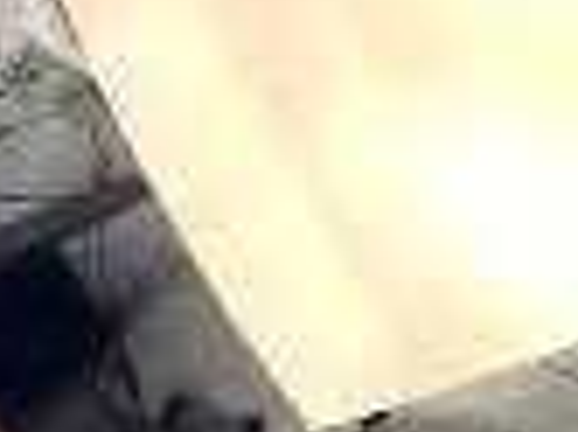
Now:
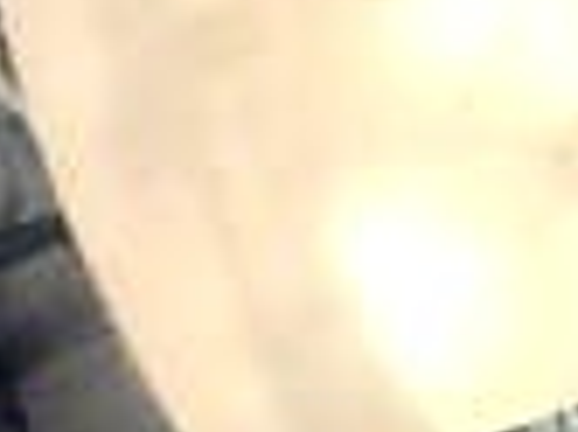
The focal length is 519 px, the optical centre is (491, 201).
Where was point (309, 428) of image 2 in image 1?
[387, 344]
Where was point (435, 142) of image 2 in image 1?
[493, 33]
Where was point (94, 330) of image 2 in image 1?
[188, 276]
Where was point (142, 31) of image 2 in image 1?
out of view
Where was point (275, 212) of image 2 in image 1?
[335, 123]
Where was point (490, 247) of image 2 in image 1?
[561, 141]
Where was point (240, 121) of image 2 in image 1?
[292, 35]
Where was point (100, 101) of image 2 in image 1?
[156, 35]
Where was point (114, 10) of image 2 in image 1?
out of view
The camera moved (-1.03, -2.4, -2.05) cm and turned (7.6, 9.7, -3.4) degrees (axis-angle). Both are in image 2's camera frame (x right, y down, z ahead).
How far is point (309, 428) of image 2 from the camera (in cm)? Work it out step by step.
In image 1: (387, 344)
Lens distortion: too large to triangulate
Depth by eye ~ 37.5 cm
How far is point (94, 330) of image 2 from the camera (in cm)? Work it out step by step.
In image 1: (188, 276)
Lens distortion: too large to triangulate
Depth by eye ~ 124.1 cm
